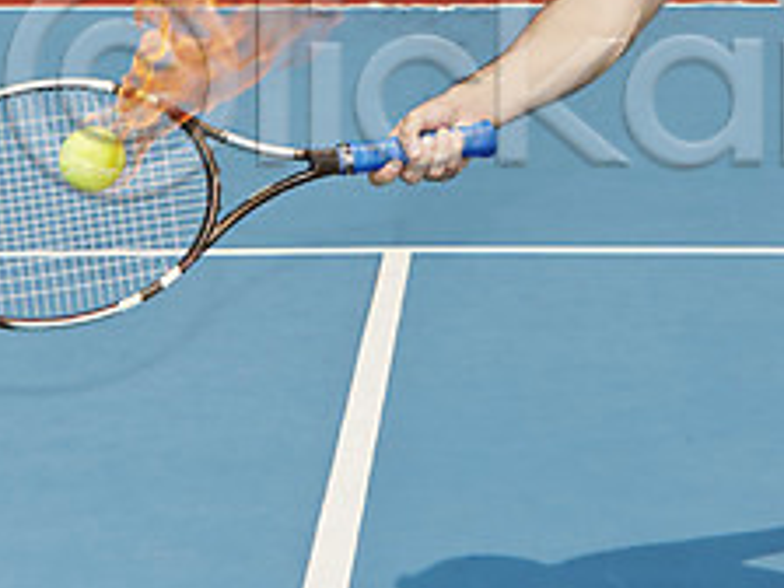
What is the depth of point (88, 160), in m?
3.705
